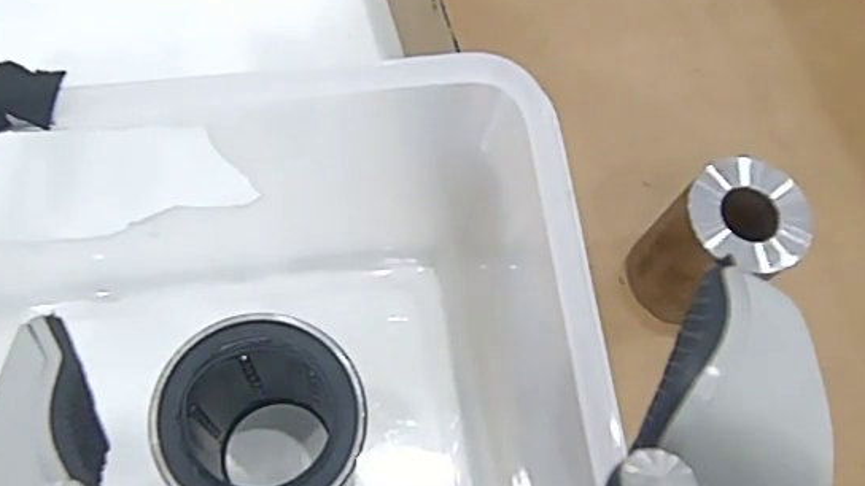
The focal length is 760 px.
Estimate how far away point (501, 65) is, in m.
0.179
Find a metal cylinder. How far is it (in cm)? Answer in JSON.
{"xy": [740, 213], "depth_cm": 22.5}
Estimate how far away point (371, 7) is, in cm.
30.2
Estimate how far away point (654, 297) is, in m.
0.253
